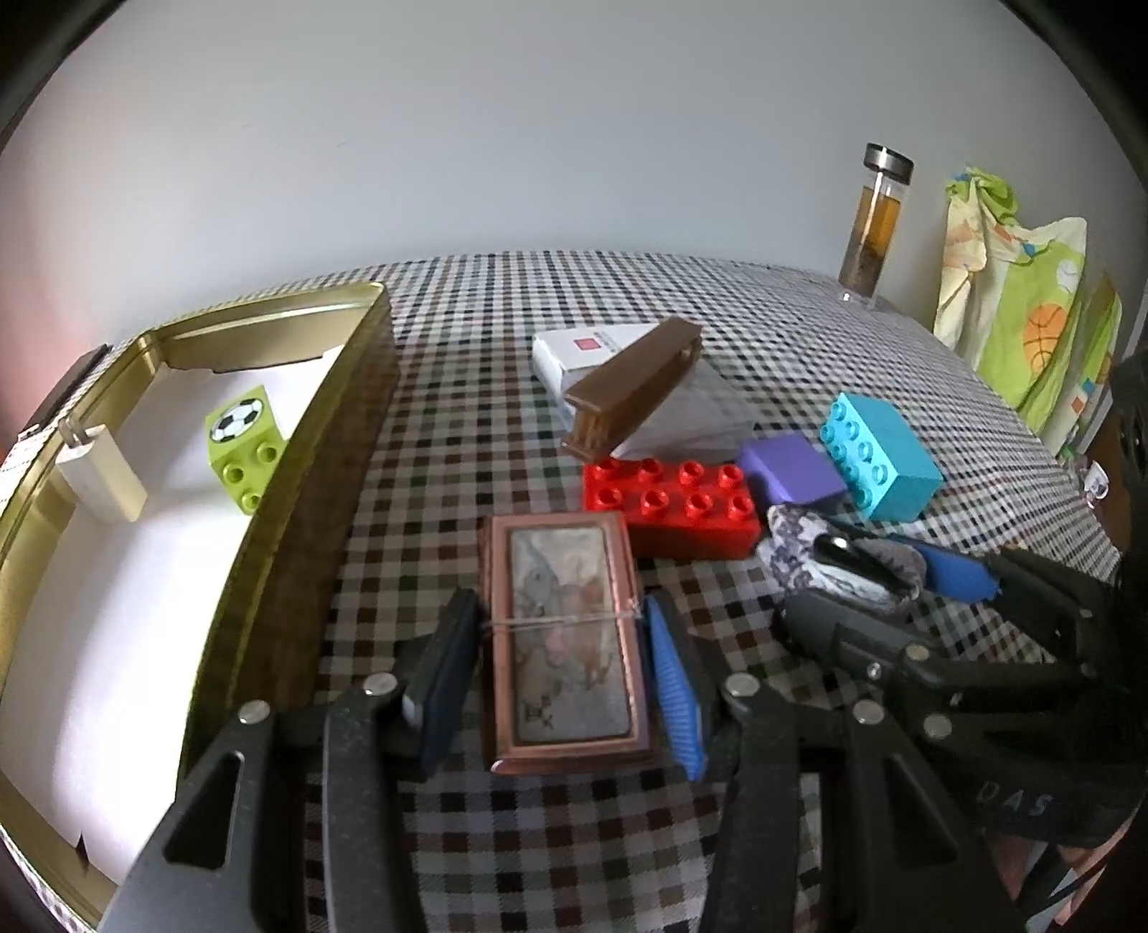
Moving the red building brick at column 671, row 507 toward the green brick at column 245, row 446: is that a move to the left or to the right in this view? left
If the red building brick at column 671, row 507 were picked up and set down at the gold tin at column 316, row 460, which way would it have moved across the image: left or right? left
For the green brick at column 245, row 446 to end up at the copper-framed flat case at column 564, row 632, does it shift right or left? right
Assess: is the copper-framed flat case at column 564, row 632 too wide for a finger spread of 8.4 cm? (yes/no) no
If the copper-framed flat case at column 564, row 632 were slid to the gold tin at column 316, row 460, which way would it move in the image, down or up? up
Which vertical direction in the frame gets the copper-framed flat case at column 564, row 632 over to the green brick at column 245, row 446? up
